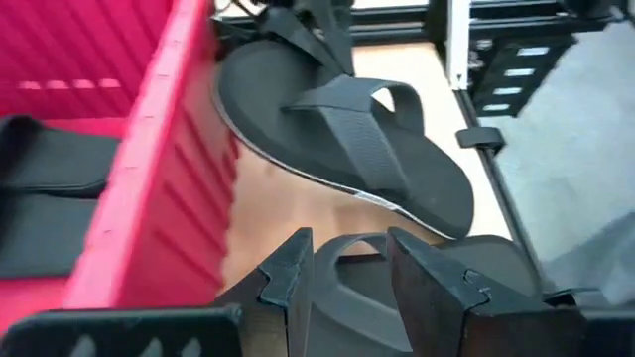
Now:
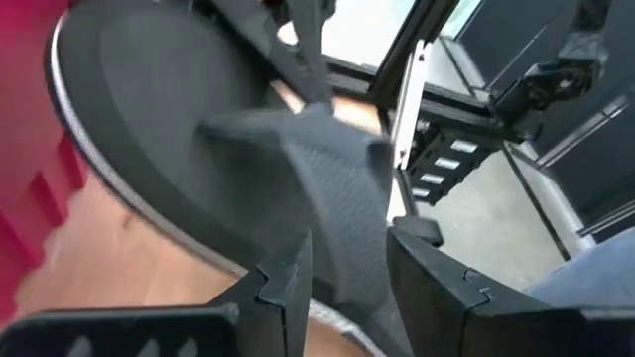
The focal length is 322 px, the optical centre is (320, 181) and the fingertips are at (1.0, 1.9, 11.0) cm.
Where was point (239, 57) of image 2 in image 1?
[298, 57]
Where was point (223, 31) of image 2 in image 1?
[286, 45]
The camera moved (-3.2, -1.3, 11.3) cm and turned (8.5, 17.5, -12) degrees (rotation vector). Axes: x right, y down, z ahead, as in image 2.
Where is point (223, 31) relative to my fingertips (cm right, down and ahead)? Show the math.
Match in image 1: (286, 45)
Lens distortion: small
Without the rotation = (286, 45) rotated by (-8.5, -17.5, 12) degrees = (211, 77)
Shift in y = 77 - 31 = 46 px
Pixels from centre = 77 - 181 = -104 px
Depth = (focal length · move down - pixels from centre · move ahead) / shift = (322 · (-1.3) - (-104) · 11.3) / 46 = (-418.6 - (-1175.2)) / 46 = 756.6 / 46 = 16.4 cm
Right of the camera = (x - centre x) · depth / focal length = (223 - 320) · 16.4 / 322 = -4.9 cm
Down from the camera = (y - centre y) · depth / focal length = (31 - 181) · 16.4 / 322 = -7.6 cm
From the fingertips = (right, down, depth) - fingertips = (-4.9, -7.6, 16.4) - (1.0, 1.9, 11.0) = (-5.9, -9.5, 5.4) cm
If I closed now, would that point be between the fingertips? no
